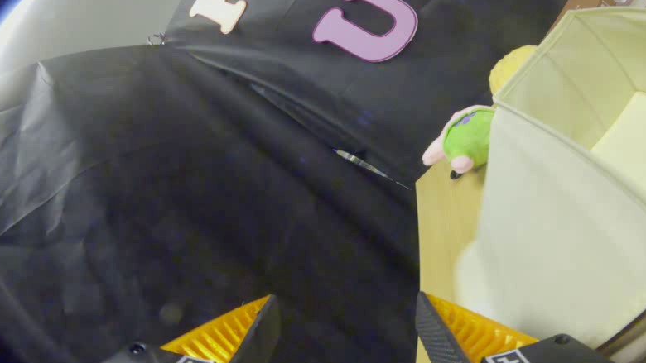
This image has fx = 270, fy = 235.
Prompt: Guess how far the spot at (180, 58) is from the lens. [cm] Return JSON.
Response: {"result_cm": 81.9}

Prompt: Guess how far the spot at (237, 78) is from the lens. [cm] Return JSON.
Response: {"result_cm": 90.2}

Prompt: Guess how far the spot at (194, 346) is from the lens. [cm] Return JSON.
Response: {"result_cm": 8.1}

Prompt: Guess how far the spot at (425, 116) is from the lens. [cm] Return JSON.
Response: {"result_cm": 85.0}

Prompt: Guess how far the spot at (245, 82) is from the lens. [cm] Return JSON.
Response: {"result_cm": 90.5}

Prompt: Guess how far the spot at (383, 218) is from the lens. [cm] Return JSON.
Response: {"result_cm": 82.1}

